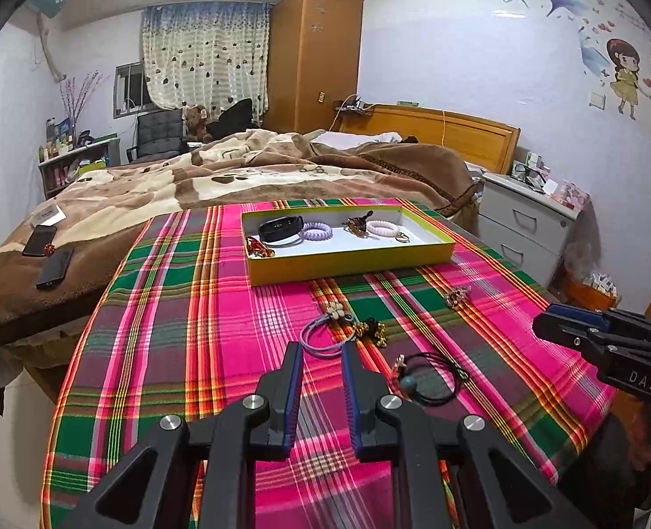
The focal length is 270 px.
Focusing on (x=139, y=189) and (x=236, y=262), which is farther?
(x=139, y=189)

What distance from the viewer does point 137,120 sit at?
1810 mm

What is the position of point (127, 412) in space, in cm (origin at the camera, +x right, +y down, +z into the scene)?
(-14.2, 10.4, 13.6)

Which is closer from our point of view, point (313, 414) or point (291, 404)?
point (291, 404)

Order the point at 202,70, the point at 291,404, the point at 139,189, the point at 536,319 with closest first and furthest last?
the point at 291,404, the point at 536,319, the point at 139,189, the point at 202,70

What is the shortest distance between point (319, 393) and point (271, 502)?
0.285ft

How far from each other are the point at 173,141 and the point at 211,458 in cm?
262.0

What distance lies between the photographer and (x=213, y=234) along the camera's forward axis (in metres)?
0.394

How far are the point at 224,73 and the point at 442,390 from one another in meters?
2.922

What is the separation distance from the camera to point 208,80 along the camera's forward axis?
200.6 centimetres

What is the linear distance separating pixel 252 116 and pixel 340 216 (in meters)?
2.503

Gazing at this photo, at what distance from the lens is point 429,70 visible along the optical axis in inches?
53.73

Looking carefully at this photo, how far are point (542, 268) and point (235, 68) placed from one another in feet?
9.453

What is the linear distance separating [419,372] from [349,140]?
1715 millimetres

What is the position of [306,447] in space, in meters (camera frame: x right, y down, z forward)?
(-0.012, 0.113, 0.141)

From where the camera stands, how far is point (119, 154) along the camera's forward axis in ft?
6.056

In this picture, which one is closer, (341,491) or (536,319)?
(341,491)

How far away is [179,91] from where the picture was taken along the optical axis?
75.04 inches

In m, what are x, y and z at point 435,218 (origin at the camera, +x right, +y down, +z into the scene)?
(0.233, -0.099, 0.540)

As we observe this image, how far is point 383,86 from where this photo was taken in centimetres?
174.4

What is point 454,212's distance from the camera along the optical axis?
0.877m

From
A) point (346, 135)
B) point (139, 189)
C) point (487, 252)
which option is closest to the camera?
point (487, 252)

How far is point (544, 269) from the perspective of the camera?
74.8 cm
